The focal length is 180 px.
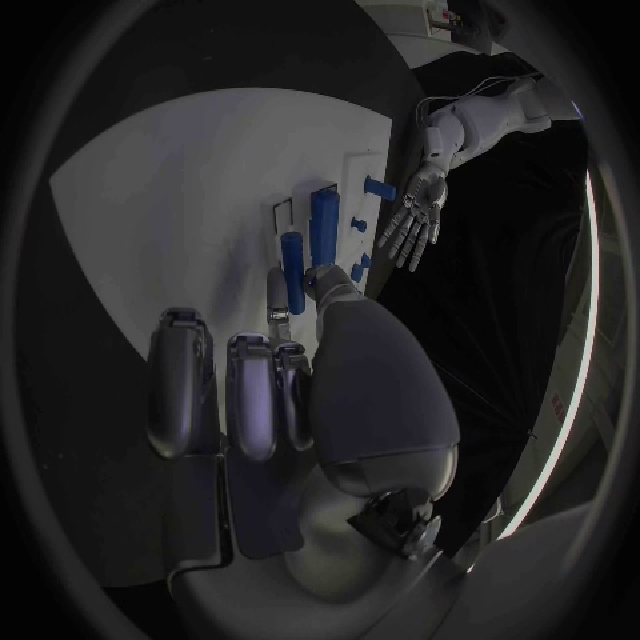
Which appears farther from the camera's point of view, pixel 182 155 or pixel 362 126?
pixel 362 126

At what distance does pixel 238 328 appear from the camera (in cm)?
14.7

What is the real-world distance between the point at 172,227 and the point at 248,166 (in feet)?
0.19

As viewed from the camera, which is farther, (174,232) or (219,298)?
(219,298)

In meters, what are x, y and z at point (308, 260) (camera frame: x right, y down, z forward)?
(-0.007, -0.049, 0.184)

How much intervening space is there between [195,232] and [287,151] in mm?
85

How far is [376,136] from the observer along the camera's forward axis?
201 mm

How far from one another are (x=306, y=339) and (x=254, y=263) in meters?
0.15

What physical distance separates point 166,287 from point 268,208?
8.6 cm

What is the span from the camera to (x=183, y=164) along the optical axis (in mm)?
66

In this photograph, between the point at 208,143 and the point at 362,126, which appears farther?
the point at 362,126

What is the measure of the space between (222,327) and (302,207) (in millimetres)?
110

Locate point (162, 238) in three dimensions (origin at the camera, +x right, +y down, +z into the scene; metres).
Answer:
(-0.083, -0.035, 0.072)

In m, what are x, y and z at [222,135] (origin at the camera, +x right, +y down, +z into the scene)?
(-0.054, -0.085, 0.074)

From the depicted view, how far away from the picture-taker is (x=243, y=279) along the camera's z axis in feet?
0.44

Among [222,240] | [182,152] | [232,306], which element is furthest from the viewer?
[232,306]

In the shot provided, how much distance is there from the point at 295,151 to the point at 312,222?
5.1cm

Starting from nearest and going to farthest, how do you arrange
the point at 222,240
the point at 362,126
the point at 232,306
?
the point at 222,240
the point at 232,306
the point at 362,126

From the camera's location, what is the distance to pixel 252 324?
0.526 ft

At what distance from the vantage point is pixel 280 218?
138 mm

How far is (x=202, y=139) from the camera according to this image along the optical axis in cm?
6.7

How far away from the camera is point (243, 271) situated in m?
0.13

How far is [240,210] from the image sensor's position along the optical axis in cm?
10.7
